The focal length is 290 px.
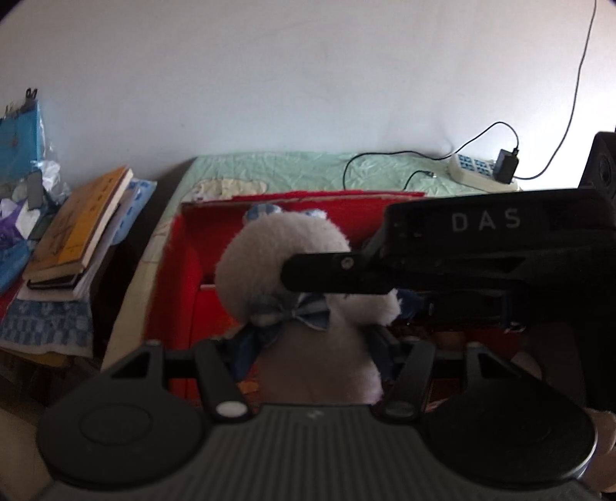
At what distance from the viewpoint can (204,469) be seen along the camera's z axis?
40mm

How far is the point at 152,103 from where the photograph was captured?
18.75 inches

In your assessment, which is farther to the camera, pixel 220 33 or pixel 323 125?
pixel 323 125

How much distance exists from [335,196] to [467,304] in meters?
0.16

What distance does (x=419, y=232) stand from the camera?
0.264 ft

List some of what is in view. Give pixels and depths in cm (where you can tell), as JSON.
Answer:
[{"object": "open red box", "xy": [173, 292], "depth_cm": 21.0}, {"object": "power strip", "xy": [477, 169], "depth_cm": 55.1}, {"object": "blue bag", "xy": [19, 130]}, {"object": "white plush bunny", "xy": [269, 265], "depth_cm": 12.9}, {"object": "green bedsheet", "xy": [289, 169], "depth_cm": 54.5}]

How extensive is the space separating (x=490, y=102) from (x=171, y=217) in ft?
2.39

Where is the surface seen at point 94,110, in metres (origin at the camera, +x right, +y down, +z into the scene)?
(-0.514, -0.338, 0.444)

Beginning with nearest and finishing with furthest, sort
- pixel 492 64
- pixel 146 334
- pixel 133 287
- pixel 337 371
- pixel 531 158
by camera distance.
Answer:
pixel 337 371 → pixel 146 334 → pixel 133 287 → pixel 492 64 → pixel 531 158

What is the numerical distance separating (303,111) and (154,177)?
391 millimetres

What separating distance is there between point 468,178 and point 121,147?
79.8 centimetres

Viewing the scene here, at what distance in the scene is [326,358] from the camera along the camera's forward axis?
0.12 m

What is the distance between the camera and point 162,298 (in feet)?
0.61

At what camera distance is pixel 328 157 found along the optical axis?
590 mm

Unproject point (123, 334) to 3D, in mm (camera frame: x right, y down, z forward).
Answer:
(-236, 94, 281)

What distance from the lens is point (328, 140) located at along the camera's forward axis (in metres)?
0.59

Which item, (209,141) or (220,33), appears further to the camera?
(209,141)

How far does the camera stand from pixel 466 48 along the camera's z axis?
429mm
